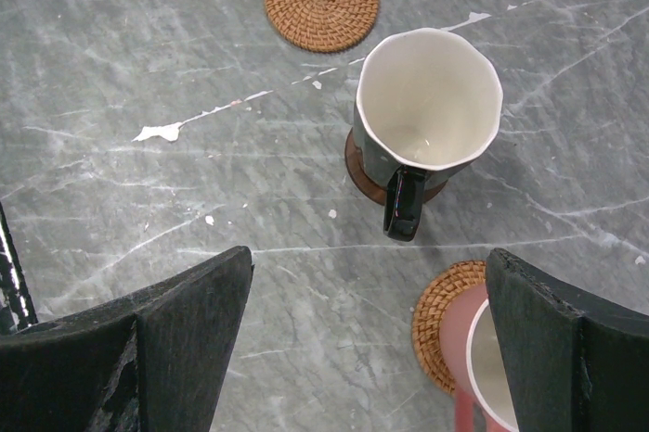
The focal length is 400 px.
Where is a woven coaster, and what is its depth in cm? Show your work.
Location: (322, 17)
Edge pixels: (270, 19), (375, 19)
Size in pixels = 375 − 270 = 105 px
True size ≈ 9.1 cm
Distance = focal length × true size ÷ size in pixels = 400 × 9.1 ÷ 105 = 34.7 cm
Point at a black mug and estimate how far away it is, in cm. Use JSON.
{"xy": [429, 88], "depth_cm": 27.1}
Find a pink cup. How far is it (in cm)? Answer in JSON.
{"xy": [467, 334], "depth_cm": 21.1}
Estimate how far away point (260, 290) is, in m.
0.306
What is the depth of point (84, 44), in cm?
32.7
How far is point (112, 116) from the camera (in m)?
0.318
